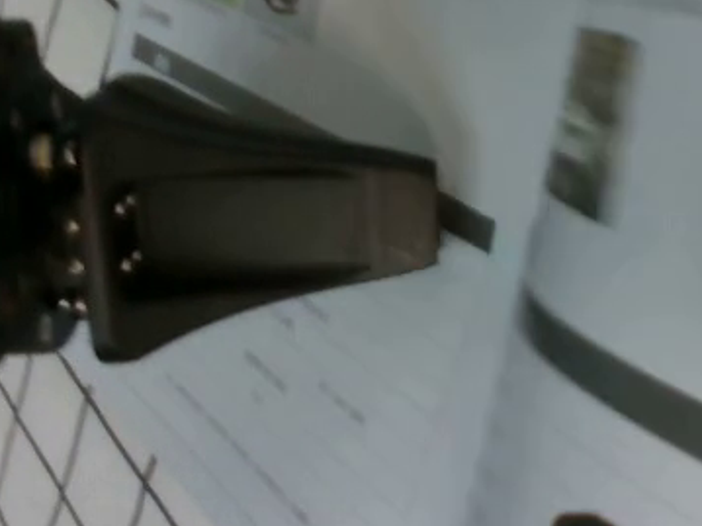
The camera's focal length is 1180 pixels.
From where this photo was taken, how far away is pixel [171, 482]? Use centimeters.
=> Roughly 35.8cm.
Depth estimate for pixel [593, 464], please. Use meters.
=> Roughly 0.214m.
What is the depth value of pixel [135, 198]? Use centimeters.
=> Roughly 24.6cm.
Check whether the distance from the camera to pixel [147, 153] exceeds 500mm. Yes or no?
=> No.
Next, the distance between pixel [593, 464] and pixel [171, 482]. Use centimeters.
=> Roughly 17.6cm.
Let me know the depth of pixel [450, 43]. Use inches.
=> Roughly 10.1in.
